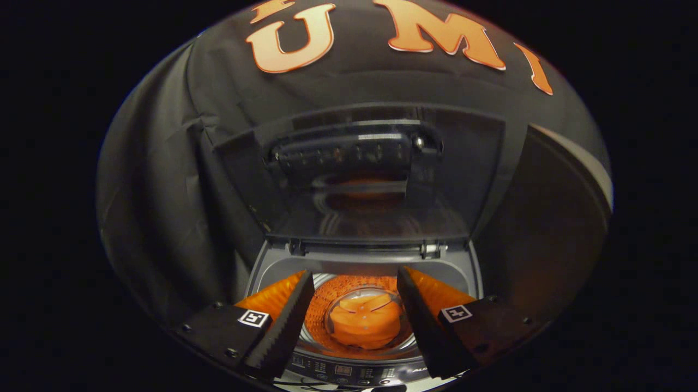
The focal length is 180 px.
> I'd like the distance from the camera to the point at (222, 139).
By my estimate, the point at (222, 139) is 0.505 meters from the camera.
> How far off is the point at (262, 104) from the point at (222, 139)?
From the point at (222, 139) to the point at (262, 104) it is 0.226 meters.
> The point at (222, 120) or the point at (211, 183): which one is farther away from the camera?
Checking the point at (222, 120) against the point at (211, 183), the farther from the camera turns out to be the point at (211, 183).
